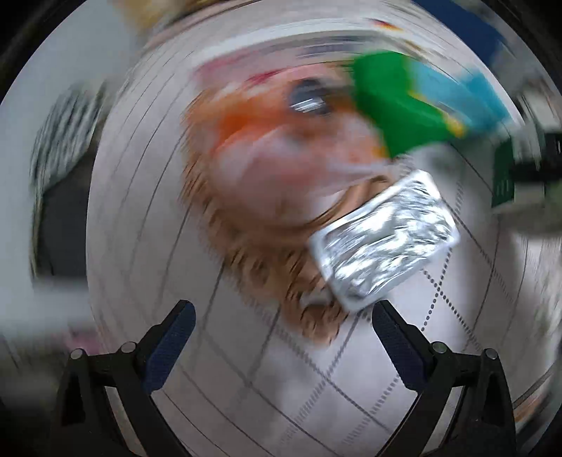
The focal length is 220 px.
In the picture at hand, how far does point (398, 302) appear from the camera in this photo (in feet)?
0.425

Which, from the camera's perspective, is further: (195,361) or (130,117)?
(130,117)

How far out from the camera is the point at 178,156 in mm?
191

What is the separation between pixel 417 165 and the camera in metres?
0.139

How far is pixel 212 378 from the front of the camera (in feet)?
0.493

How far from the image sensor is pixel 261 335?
147 mm

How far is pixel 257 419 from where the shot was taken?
0.447ft

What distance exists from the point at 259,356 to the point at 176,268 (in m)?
0.102

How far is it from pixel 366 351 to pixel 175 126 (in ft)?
0.938

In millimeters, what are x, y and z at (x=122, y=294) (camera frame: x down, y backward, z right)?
(62, -184, -177)

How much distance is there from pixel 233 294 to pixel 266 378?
0.235 feet

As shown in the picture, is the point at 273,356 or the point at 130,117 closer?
the point at 273,356

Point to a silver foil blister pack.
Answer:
(382, 242)

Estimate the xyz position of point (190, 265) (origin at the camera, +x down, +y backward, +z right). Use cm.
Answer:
(2.2, -16.9, -7.7)

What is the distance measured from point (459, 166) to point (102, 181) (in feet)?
1.393

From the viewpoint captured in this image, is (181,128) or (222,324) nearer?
(222,324)

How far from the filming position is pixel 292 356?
140 mm

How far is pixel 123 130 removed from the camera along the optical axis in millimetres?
233
